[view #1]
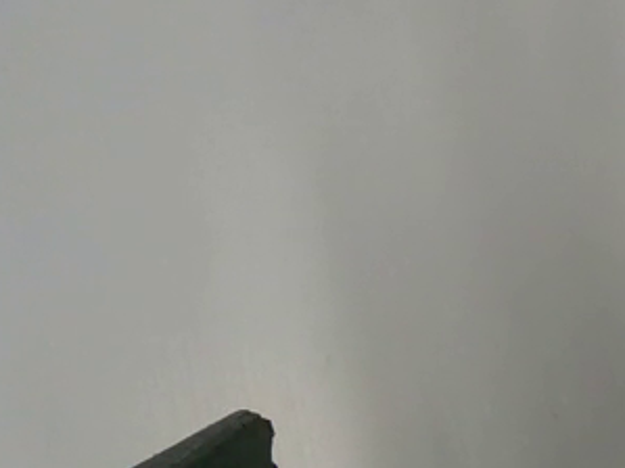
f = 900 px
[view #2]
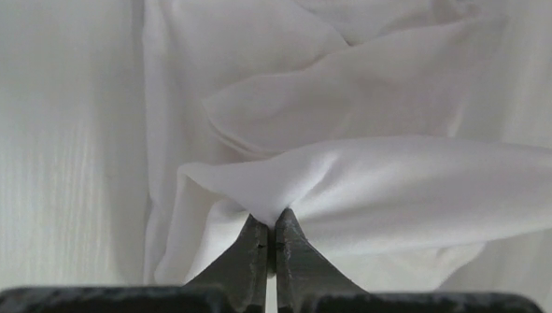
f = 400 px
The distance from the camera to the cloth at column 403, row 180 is one hundred seventy-seven millimetres.
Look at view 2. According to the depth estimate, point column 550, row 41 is three hundred eighty-two millimetres from the camera.
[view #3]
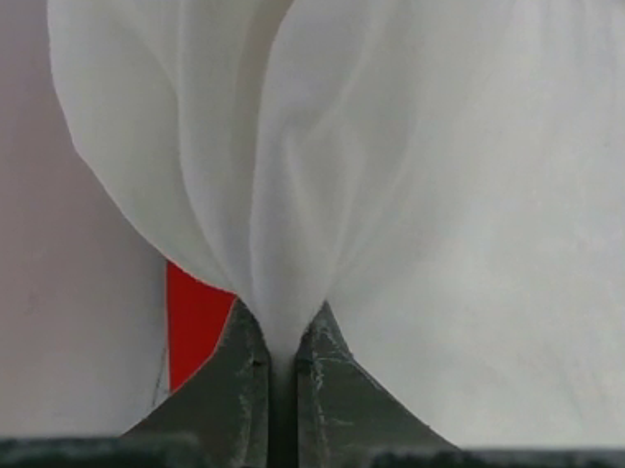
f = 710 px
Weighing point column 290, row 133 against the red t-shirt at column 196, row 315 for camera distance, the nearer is point column 290, row 133.
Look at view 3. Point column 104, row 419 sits four hundred fifteen millimetres from the camera.
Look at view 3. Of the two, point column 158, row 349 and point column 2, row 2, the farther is point column 158, row 349.
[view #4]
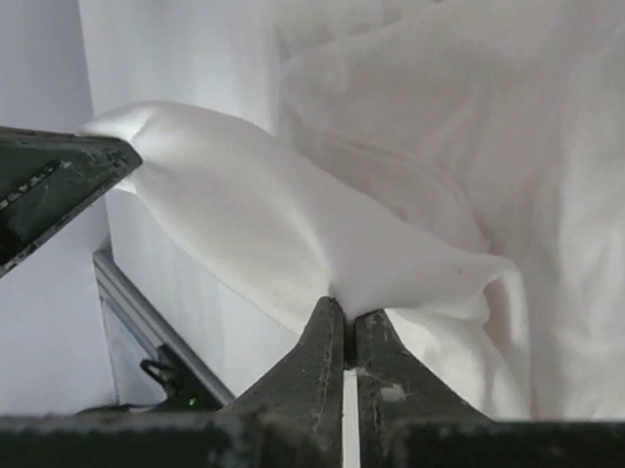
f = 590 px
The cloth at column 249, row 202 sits one hundred ninety-seven millimetres from the camera.
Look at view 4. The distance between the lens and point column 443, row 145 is two hundred seventy-seven millimetres.
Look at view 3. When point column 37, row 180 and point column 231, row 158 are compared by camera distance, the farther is point column 37, row 180.
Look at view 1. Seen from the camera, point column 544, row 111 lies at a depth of three hundred twenty-one millimetres.
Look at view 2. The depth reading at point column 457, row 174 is one hundred ninety-one millimetres.
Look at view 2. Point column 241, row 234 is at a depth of one hundred twelve millimetres.
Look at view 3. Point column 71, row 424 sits three hundred ninety-two millimetres from the camera.
